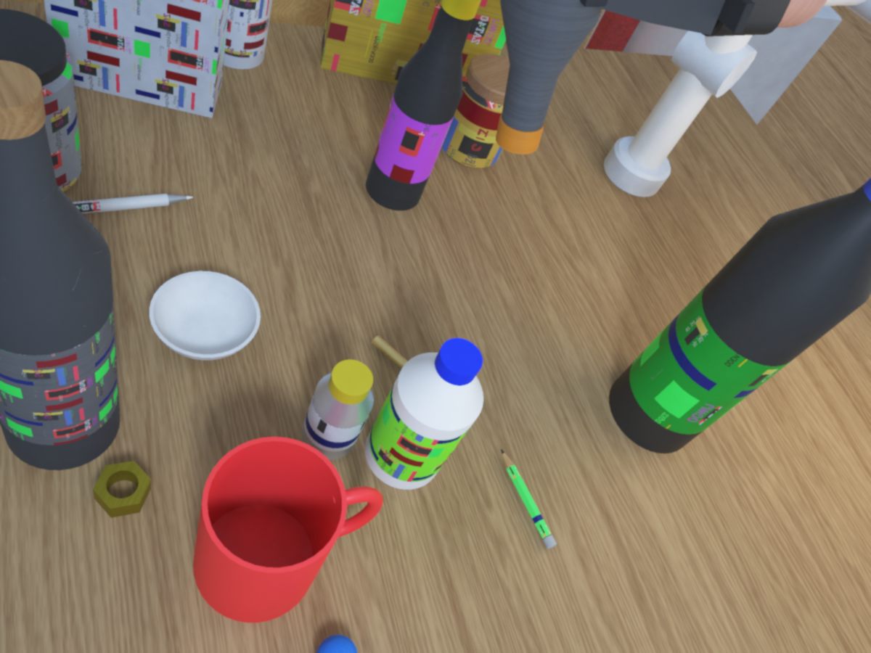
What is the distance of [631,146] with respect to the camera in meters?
0.891

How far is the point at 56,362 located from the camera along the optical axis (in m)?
0.416

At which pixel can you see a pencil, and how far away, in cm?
(529, 503), 60.8 cm

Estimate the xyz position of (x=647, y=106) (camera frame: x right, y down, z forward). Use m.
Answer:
(0.296, -0.308, 1.038)

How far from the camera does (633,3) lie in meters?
0.411

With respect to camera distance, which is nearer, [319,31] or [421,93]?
[421,93]

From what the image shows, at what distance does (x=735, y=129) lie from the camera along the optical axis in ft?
3.528

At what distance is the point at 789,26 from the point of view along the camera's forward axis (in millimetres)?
484

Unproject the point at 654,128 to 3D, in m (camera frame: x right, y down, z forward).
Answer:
(0.251, -0.228, 0.852)

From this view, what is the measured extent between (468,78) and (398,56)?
126 mm

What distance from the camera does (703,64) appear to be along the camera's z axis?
0.773 m

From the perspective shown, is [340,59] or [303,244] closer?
[303,244]

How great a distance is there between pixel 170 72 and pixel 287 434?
0.384 meters

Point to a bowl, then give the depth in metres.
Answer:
(205,315), 0.622 metres

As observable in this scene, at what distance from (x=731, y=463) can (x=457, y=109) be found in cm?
45.6

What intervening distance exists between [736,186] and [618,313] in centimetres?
34.3

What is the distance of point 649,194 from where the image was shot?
906 mm

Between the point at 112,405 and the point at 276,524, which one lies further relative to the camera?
the point at 276,524

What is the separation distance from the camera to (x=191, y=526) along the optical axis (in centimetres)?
52.5
